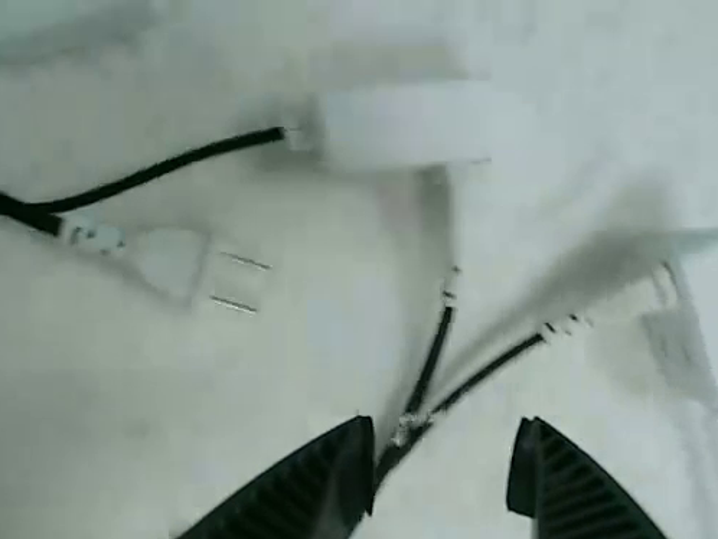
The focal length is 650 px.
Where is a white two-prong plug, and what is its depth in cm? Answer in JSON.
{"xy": [183, 265], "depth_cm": 18.4}
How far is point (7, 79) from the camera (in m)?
0.172
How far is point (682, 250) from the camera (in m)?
0.204
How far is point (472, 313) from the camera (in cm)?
20.0
